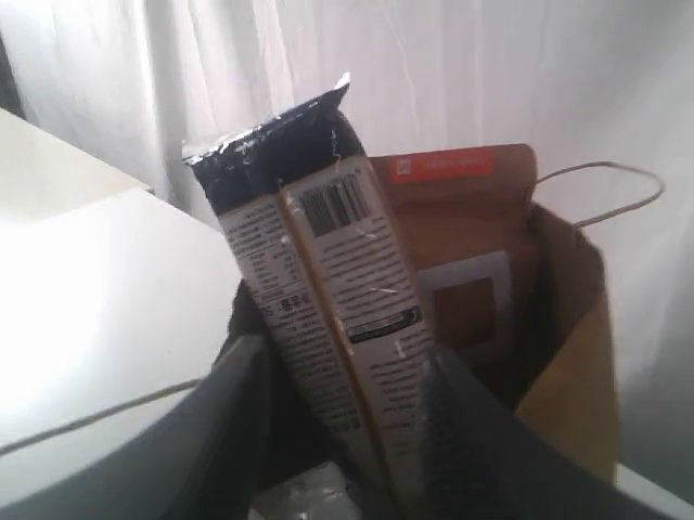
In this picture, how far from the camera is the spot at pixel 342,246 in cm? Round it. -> approx. 25 cm
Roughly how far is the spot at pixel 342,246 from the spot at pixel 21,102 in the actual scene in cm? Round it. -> approx. 227 cm
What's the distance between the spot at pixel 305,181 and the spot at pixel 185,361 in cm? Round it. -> approx. 44 cm
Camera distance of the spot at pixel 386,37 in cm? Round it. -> approx. 61 cm
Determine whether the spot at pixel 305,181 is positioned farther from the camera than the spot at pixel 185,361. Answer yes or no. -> no
